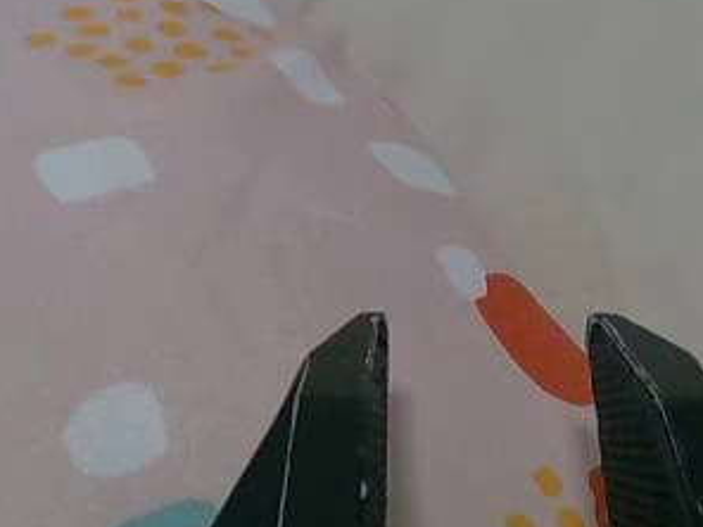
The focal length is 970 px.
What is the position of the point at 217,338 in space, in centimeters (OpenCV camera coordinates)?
(-1.9, 1.0, 13.9)

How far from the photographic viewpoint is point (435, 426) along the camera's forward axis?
0.126 meters

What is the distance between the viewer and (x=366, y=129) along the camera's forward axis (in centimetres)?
20.1

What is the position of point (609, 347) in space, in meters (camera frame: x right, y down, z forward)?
(0.027, 0.009, 0.100)

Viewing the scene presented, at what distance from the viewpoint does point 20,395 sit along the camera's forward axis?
0.134 meters

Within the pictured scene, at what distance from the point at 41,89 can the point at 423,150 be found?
82 mm

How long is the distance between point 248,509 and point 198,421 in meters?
0.050

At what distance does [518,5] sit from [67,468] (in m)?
0.247

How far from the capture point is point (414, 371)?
132 millimetres

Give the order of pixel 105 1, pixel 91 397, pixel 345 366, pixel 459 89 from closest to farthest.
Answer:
1. pixel 345 366
2. pixel 91 397
3. pixel 105 1
4. pixel 459 89

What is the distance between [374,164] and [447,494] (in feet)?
0.275

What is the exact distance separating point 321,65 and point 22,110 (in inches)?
2.75

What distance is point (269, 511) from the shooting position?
0.078 m

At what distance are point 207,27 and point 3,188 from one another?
71 mm

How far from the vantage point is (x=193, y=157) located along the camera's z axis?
0.173m

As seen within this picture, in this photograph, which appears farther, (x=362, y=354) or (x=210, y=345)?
(x=210, y=345)

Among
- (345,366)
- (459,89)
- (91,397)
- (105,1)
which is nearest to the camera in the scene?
(345,366)

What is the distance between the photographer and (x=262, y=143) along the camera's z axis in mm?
181

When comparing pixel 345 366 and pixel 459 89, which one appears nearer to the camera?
pixel 345 366

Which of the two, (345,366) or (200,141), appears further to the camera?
(200,141)

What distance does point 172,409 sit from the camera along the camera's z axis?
12.9cm

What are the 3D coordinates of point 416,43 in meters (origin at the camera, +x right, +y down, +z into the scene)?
(0.023, -0.075, 0.326)

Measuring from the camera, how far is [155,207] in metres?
0.160
